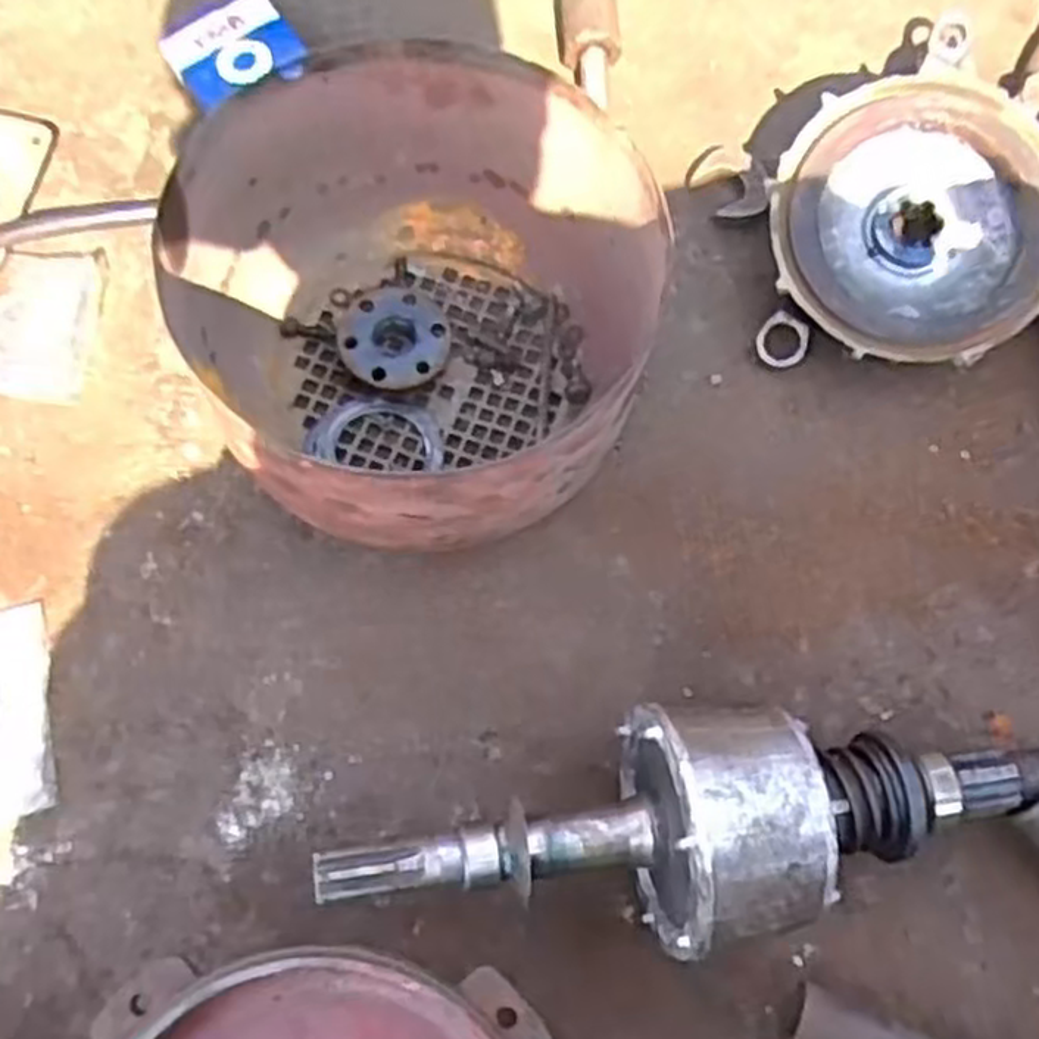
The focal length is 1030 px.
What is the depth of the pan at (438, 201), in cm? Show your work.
Endpoints: (152, 255), (673, 255)
Actual size ≈ 24.2 cm
Size in pixels = 673 - 152 = 521 px
Depth = focal length × actual size / size in pixels = 1030 × 24.2 / 521 = 47.8 cm
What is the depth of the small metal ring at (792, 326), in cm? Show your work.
Endpoints: (798, 317), (767, 367)
Actual size ≈ 3.0 cm
Size in pixels = √((798 - 767)² + (367 - 317)²) = 59 px
Depth = focal length × actual size / size in pixels = 1030 × 3.0 / 59 = 52.4 cm
